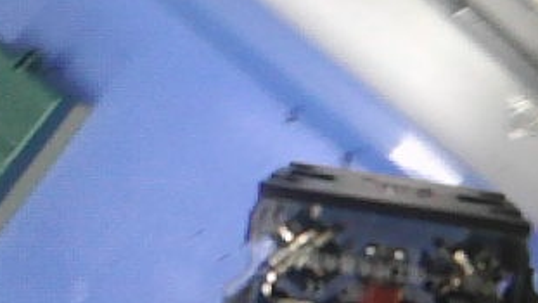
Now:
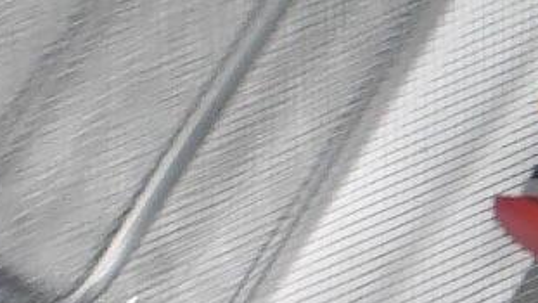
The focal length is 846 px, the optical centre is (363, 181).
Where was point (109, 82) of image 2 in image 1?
out of view
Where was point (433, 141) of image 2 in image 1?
out of view
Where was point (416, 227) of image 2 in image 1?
out of view
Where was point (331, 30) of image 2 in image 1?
out of view
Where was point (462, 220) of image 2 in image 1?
out of view
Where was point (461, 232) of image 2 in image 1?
out of view
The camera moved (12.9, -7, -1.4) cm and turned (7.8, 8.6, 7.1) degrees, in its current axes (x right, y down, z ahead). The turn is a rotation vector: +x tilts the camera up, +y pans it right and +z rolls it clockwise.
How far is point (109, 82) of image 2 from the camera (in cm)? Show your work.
Match in image 1: out of view, so can't triangulate
Estimated depth ~ 35.1 cm
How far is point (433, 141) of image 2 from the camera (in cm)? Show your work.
Match in image 1: out of view, so can't triangulate
Estimated depth ~ 35.6 cm
